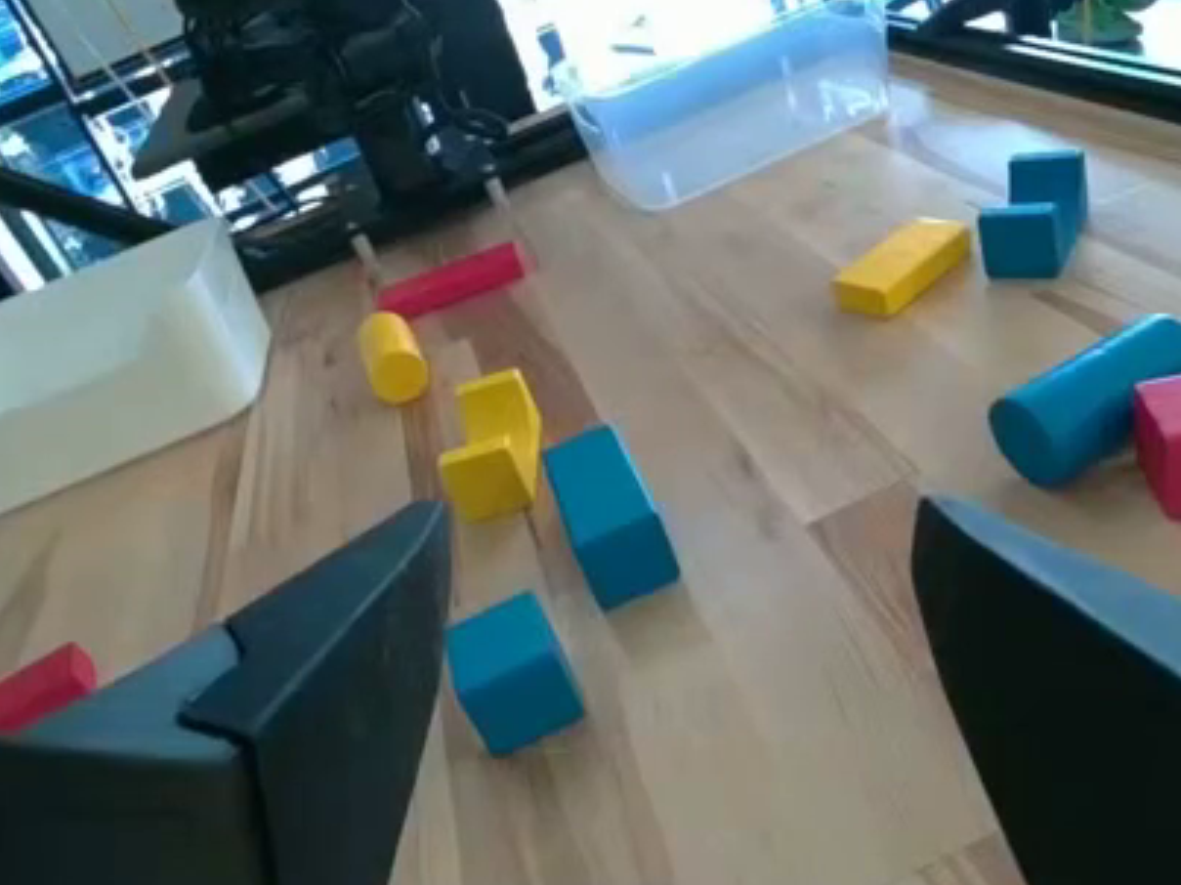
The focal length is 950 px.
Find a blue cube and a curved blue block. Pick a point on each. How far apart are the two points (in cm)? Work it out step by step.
Blue cube: at (514, 684), depth: about 27.2 cm
Curved blue block: at (1062, 414), depth: about 28.8 cm
Offset across the image: about 18.2 cm
Depth offset = 28.8 - 27.2 = 1.6 cm
Total distance = sqrt(offset across the image^2 + depth offset^2) = sqrt(18.2^2 + 1.6^2) = 18.3 cm
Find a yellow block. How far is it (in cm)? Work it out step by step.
Position in the image: (918, 253)
Edge pixels: (845, 309), (961, 224)
Span in pixels = sqrt((961 - 845)^2 + (309 - 224)^2) = 144 px
True span: about 6.6 cm
Depth = focal length * true span / span in pixels = 950 * 6.6 / 144 = 43.5 cm
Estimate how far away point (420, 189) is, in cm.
72.1
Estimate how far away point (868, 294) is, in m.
0.412
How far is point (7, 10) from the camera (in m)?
2.995
